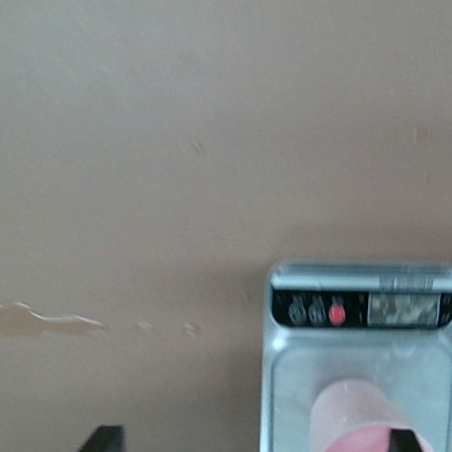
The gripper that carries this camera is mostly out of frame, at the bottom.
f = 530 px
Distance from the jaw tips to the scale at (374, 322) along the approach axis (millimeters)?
218
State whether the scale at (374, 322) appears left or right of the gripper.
right
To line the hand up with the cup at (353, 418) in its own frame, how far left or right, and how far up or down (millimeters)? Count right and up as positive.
(+48, -51)
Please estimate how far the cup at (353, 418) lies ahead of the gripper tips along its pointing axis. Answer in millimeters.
142
